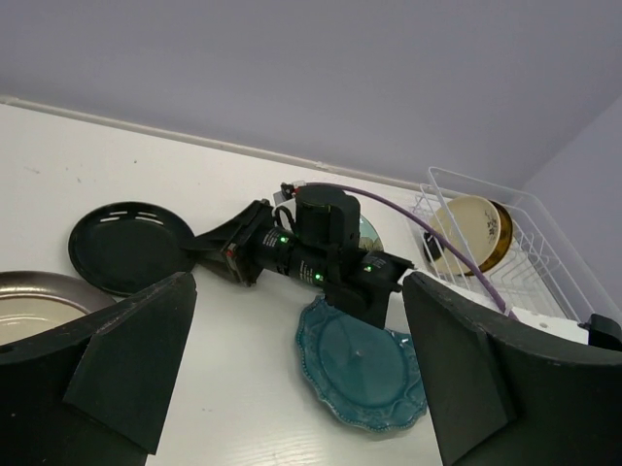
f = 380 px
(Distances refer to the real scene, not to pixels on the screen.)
Pixel (493, 185) and pixel (421, 137) sit about 28 cm from each other.
Seen from the camera, pixel (597, 208) lies at a depth of 81 cm.
Judging by eye, pixel (445, 72) is 69 cm from the camera.
From where the picture was taken, pixel (421, 137) is about 80 cm away.
